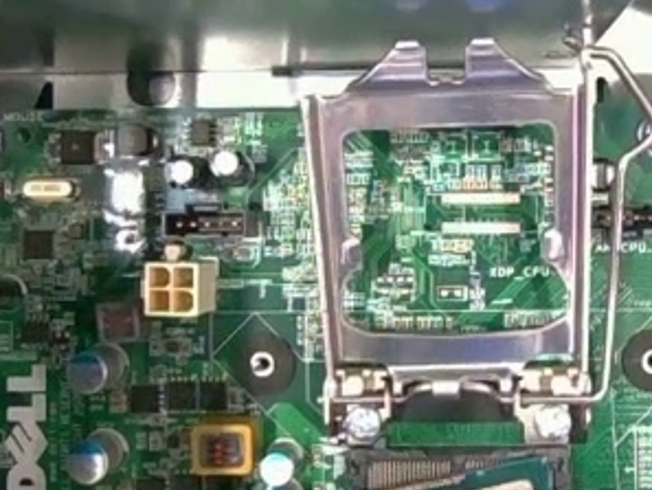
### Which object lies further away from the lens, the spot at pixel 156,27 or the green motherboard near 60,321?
The green motherboard near 60,321

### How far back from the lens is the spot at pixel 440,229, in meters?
0.167 meters

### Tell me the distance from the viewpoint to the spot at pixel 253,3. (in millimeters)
126 millimeters

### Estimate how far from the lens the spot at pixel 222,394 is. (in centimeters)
17.3 centimeters

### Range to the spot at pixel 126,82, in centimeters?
18.2 centimeters

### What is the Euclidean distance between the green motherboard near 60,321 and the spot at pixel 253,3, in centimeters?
8.3 centimeters

